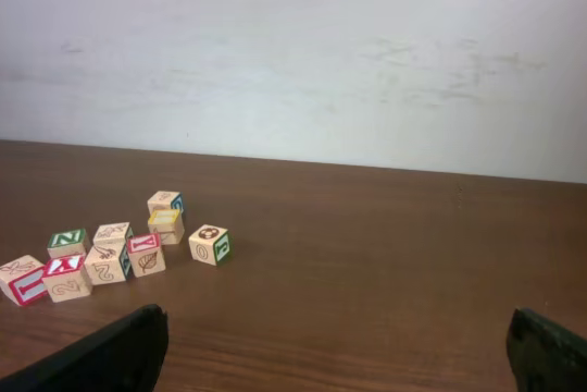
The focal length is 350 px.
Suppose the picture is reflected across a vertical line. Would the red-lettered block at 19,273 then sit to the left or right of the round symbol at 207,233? right
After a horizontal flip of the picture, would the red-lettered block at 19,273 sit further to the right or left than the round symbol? right
